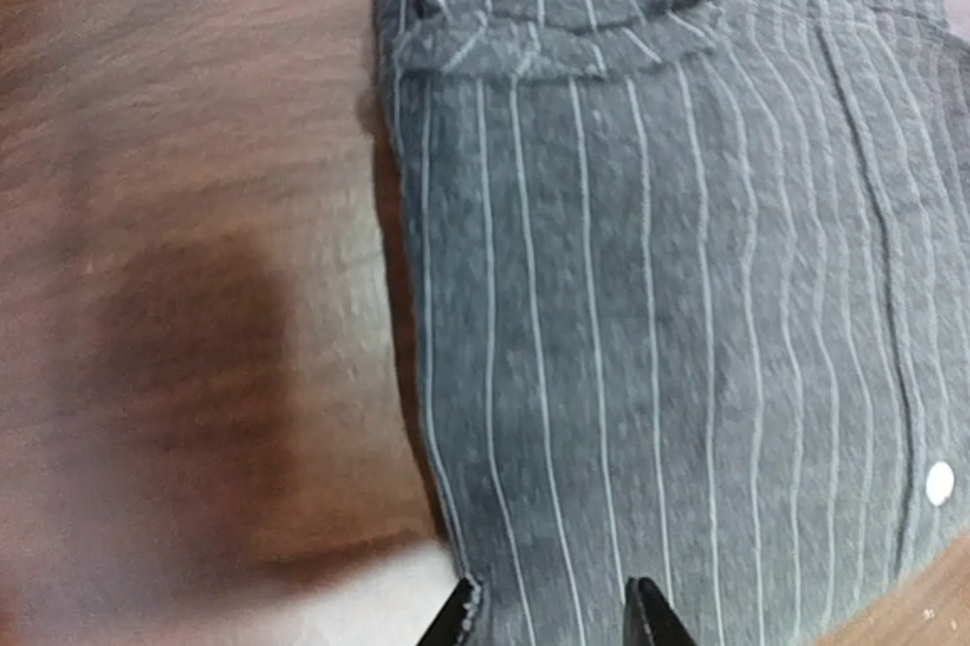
Operator: Robot self-check: advance 0.04 m in gripper direction; still short of the pinstriped shirt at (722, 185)? True or false?
Robot: True
Operator: How far up or down in the gripper frame must the TCP shift to be aligned with the pinstriped shirt? Tell me briefly.
Robot: About 0.063 m up.
Operator: Looking at the gripper, is the pinstriped shirt off to its left or its right? Tell me briefly.
Robot: Right, I think.
